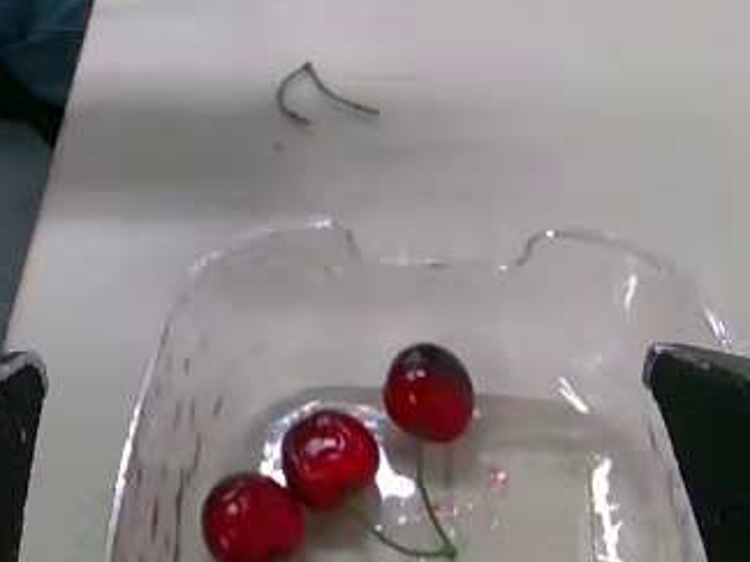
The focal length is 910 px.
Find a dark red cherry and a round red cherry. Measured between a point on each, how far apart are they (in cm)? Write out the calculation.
Dark red cherry: pixel (251, 516), depth ≈ 26.9 cm
Round red cherry: pixel (431, 389), depth ≈ 29.2 cm
Offset across the image ≈ 6.8 cm
Depth offset = 29.2 - 26.9 = 2.3 cm
Distance = sqrt(offset across the image^2 + depth offset^2) = sqrt(6.8^2 + 2.3^2) = 7.2 cm
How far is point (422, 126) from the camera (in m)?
0.406
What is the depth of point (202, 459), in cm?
31.5
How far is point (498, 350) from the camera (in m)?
0.321
